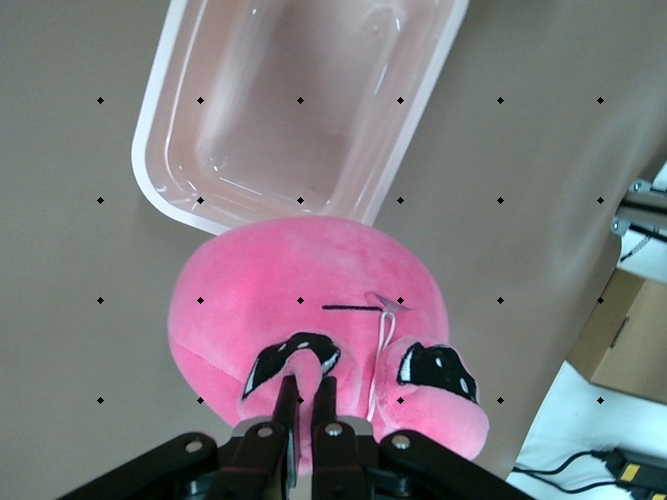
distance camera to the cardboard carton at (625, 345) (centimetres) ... 56
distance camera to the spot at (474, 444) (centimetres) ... 17
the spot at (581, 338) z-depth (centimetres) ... 61
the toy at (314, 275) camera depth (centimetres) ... 23
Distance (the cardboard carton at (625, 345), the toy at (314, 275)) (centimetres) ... 55
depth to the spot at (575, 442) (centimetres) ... 67
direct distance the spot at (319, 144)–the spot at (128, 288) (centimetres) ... 32
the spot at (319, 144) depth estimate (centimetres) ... 50
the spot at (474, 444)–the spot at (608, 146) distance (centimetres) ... 53
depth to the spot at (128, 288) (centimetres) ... 54
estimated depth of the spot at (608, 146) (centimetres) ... 54
